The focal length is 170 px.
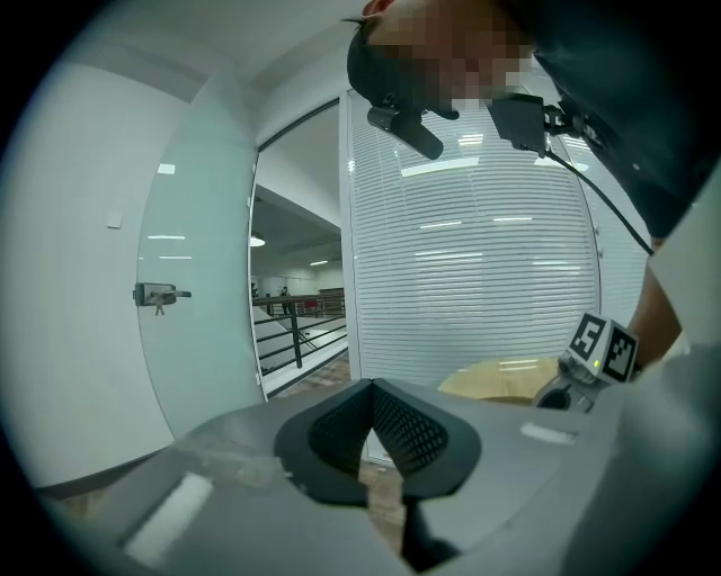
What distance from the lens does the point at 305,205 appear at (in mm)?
2051

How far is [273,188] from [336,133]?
110.6 cm

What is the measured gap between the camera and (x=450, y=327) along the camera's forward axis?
622 mm

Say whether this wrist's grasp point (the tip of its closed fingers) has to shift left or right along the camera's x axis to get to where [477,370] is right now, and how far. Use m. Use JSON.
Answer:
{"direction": "right", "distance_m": 0.342}

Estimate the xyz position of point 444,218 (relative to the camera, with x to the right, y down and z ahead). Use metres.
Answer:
(0.330, -0.291, 0.621)

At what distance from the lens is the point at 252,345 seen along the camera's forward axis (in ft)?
3.749

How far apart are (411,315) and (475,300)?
261mm

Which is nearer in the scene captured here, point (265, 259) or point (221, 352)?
point (221, 352)

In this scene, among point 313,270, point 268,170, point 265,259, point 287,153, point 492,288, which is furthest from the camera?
point 313,270

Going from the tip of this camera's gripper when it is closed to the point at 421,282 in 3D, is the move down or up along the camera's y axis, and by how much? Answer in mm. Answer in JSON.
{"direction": "up", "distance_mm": 83}

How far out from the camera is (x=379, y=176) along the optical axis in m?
0.713

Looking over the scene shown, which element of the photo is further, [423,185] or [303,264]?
[303,264]

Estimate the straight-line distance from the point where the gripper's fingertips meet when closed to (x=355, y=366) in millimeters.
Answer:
724

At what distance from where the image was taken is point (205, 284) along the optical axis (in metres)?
0.810

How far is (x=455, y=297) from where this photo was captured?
24.15 inches

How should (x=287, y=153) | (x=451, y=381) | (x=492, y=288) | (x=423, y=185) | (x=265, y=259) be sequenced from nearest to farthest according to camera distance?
(x=451, y=381)
(x=492, y=288)
(x=423, y=185)
(x=287, y=153)
(x=265, y=259)

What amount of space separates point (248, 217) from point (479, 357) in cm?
169.2

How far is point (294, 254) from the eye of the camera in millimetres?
4631

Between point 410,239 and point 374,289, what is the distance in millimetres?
264

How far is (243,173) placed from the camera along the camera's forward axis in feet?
3.363

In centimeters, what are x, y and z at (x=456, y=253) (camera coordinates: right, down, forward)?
(36.7, -14.4, 60.9)

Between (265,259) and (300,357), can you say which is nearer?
(300,357)

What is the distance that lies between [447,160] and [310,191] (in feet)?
6.732

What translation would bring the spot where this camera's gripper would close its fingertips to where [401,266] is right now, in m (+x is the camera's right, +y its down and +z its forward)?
(0.152, -0.154, 0.580)

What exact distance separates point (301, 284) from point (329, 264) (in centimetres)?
99.1

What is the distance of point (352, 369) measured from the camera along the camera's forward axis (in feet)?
2.523

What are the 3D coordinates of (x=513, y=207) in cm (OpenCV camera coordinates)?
(60.2, -33.4, 50.9)
